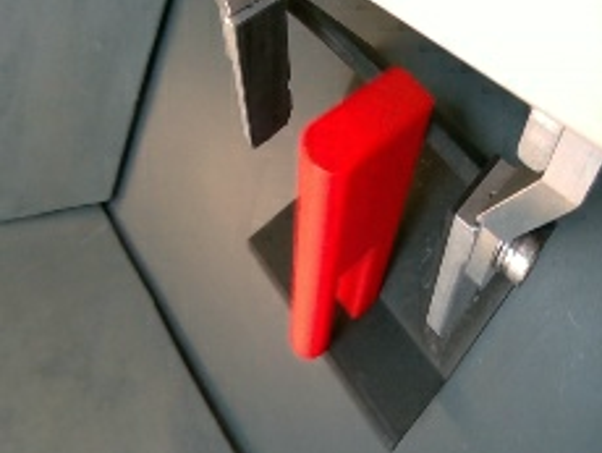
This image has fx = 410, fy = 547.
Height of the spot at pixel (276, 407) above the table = 0.00 metres
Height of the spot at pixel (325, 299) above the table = 0.07 metres
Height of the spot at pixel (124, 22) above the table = 0.02 metres
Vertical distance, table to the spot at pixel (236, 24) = 0.11 metres
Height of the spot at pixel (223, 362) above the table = 0.00 metres
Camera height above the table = 0.21 metres
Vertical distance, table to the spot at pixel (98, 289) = 0.03 metres
